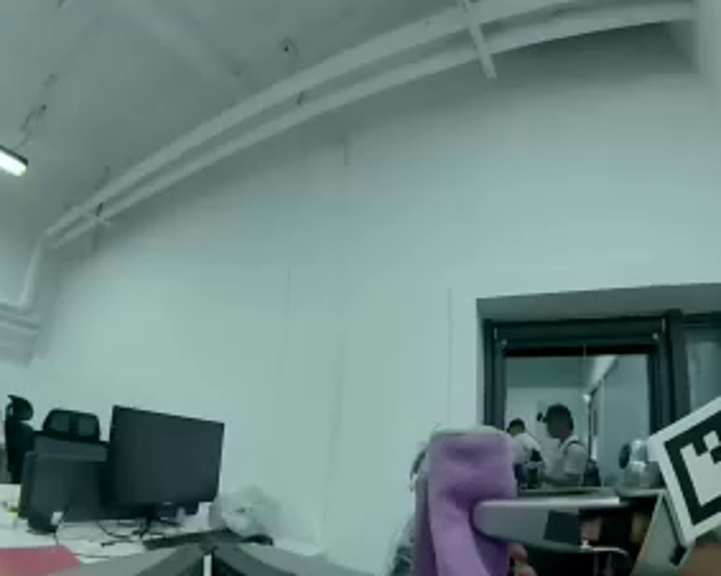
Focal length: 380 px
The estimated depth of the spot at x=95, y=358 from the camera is 249 cm.
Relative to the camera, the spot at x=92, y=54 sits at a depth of 200 cm.
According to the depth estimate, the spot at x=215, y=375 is 199 cm from the camera.
